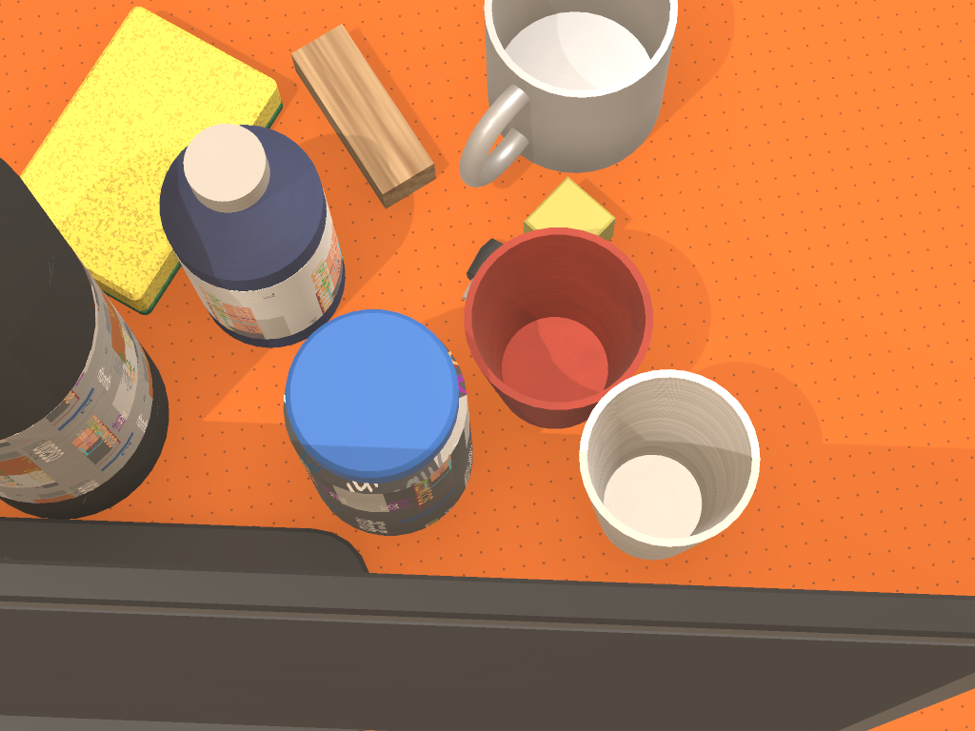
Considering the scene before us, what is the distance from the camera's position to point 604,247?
2.596ft

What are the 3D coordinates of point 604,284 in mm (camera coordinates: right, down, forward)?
(47, -33, 819)

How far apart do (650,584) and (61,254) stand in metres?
0.344

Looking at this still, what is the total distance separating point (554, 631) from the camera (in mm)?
388

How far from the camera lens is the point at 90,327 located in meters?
0.709

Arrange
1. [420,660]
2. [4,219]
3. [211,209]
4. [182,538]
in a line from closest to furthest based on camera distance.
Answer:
[420,660]
[4,219]
[211,209]
[182,538]

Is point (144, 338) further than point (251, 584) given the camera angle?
Yes

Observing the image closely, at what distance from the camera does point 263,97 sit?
87.1 centimetres

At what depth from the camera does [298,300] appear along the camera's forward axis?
2.687 ft

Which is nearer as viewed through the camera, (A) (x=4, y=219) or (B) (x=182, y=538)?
(A) (x=4, y=219)

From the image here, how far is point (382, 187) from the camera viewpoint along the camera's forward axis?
0.868 metres

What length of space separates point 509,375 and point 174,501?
0.152m

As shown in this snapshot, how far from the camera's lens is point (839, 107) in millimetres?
895

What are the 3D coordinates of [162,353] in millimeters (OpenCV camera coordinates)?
(-140, -5, 873)

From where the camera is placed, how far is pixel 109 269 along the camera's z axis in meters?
0.854

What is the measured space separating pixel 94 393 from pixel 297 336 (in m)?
0.144

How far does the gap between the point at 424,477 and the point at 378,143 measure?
185 mm
